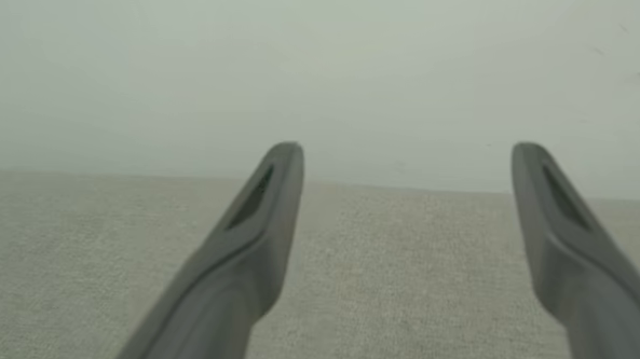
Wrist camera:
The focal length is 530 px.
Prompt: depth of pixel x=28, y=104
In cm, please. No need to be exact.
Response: 77

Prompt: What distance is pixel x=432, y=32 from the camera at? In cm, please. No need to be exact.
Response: 56

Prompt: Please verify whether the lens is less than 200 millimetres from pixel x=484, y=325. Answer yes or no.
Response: No

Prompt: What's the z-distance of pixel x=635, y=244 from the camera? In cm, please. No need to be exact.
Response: 37

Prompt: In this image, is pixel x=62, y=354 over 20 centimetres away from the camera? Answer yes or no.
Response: Yes

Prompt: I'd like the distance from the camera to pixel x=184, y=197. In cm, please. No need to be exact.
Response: 51

